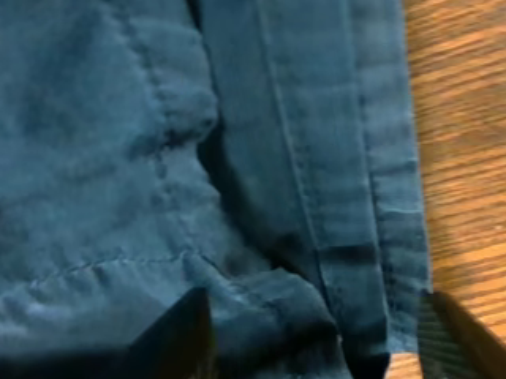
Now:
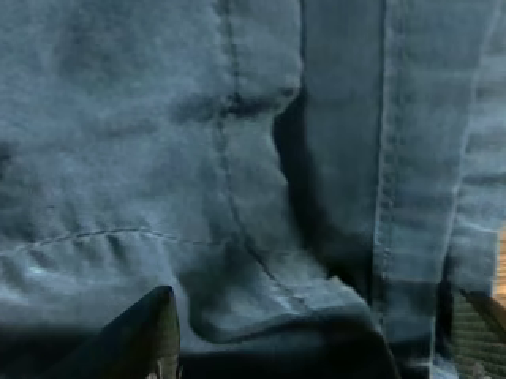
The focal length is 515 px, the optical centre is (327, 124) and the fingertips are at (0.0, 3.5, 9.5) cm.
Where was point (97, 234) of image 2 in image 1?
[84, 267]
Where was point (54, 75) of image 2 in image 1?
[21, 137]
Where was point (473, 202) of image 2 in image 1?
[388, 191]
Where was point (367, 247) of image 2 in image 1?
[306, 242]
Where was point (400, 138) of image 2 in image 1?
[305, 146]
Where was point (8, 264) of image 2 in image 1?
[12, 304]
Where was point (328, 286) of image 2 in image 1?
[276, 276]
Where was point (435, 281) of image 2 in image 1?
[376, 264]
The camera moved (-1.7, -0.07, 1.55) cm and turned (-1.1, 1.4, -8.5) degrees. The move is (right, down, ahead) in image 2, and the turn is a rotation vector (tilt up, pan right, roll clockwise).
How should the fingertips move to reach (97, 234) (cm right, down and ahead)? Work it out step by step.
Match in image 1: (84, 267)
Lens distortion: small
Corrected for the turn = (84, 267) rotated by (1.1, -1.4, 8.5) degrees = (52, 220)
Disparity in x = 52 - 97 = -45 px
Pixels from centre = 52 - 327 = -275 px
Depth = (focal length * move right - pixels from centre * move ahead) / disparity = (515 * (-1.7) - (-275) * 1.55) / (-45) = (-875.5 - (-426.25)) / (-45) = -449.25 / (-45) = 10.0 cm
Right of the camera = (x - centre x) * depth / focal length = (97 - 327) * 10.0 / 515 = -4.5 cm
Down from the camera = (y - centre y) * depth / focal length = (234 - 124) * 10.0 / 515 = 2.1 cm
From the fingertips = (right, down, depth) - fingertips = (-4.5, 2.1, 10.0) - (0.0, 3.5, 9.5) = (-4.5, -1.4, 0.5) cm
If I closed now, would that point be between the fingertips? maybe
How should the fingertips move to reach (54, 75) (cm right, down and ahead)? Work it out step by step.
Match in image 1: (21, 137)
Lens distortion: small
Corrected for the turn = (21, 137) rotated by (1.1, -1.4, 8.5) degrees = (6, 80)
Disparity in x = 6 - 54 = -48 px
Pixels from centre = 6 - 327 = -321 px
Depth = (focal length * move right - pixels from centre * move ahead) / disparity = (515 * (-1.7) - (-321) * 1.55) / (-48) = (-875.5 - (-497.55)) / (-48) = -377.95 / (-48) = 7.9 cm
Right of the camera = (x - centre x) * depth / focal length = (54 - 327) * 7.9 / 515 = -4.2 cm
Down from the camera = (y - centre y) * depth / focal length = (75 - 124) * 7.9 / 515 = -0.8 cm
From the fingertips = (right, down, depth) - fingertips = (-4.2, -0.8, 7.9) - (0.0, 3.5, 9.5) = (-4.2, -4.3, -1.6) cm
If I closed now, would that point be between the fingertips? no
